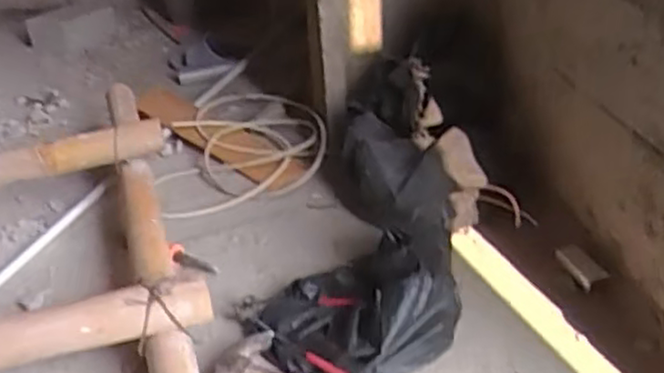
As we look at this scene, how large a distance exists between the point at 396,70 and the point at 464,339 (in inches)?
15.70

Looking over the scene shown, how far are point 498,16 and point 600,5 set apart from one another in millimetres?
209

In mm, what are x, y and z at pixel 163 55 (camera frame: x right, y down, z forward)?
(-426, -333, 1769)

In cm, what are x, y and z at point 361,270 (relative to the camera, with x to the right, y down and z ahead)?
(3.6, 10.5, 88.3)

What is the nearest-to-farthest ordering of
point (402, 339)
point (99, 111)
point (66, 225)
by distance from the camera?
point (402, 339) → point (66, 225) → point (99, 111)

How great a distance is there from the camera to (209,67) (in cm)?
157.3

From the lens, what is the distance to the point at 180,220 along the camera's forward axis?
112.8 cm

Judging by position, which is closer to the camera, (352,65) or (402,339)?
(402,339)

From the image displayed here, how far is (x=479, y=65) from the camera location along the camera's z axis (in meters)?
1.01

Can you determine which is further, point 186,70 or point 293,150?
point 186,70

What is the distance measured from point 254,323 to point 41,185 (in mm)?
587

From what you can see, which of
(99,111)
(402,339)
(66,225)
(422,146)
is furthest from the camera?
(99,111)

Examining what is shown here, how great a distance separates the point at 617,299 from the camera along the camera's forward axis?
2.762 feet

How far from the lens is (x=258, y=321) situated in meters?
0.89

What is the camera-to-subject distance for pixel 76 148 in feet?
3.48

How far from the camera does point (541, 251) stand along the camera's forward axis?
95.6cm

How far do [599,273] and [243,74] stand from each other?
886 mm

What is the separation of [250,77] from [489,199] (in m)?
0.72

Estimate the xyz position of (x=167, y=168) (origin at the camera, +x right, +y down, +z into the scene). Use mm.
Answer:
(-307, -33, 1302)

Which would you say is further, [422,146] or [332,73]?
[332,73]

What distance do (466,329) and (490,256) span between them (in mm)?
124

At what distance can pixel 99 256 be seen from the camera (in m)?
1.10

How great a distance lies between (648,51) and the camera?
0.74 meters
